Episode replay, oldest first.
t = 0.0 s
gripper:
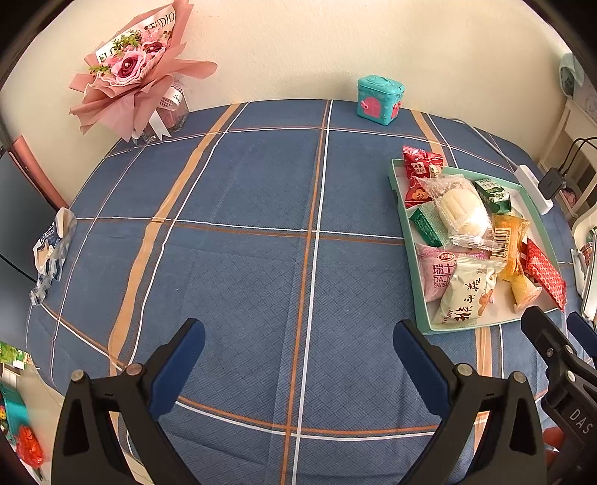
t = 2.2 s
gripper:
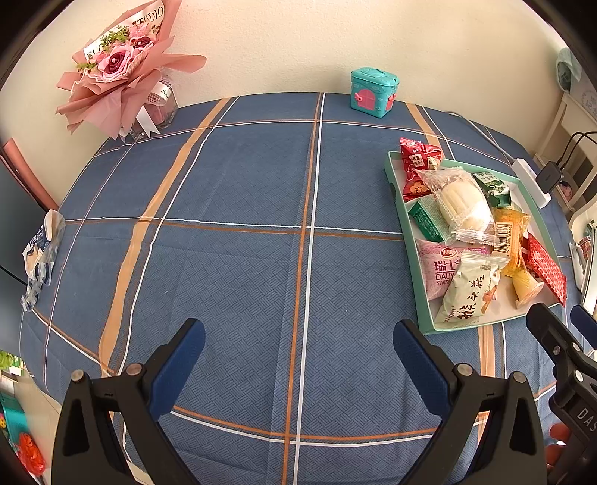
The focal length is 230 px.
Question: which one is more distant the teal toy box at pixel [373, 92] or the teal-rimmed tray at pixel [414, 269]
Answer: teal toy box

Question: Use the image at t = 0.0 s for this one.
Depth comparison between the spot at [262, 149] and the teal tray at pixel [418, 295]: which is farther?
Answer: spot at [262, 149]

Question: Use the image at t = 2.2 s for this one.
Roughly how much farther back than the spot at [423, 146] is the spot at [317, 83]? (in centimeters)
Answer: 16.0

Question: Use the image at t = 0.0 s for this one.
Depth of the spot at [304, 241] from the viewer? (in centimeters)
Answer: 26.0

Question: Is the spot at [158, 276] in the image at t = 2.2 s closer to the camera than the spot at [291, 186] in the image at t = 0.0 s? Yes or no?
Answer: Yes.

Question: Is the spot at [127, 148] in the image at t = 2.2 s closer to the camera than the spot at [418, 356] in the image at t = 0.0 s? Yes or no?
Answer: No.

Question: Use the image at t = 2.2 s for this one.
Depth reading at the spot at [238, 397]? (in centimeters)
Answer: 17.2

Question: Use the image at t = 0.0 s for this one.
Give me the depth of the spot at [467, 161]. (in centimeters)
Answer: 31.4

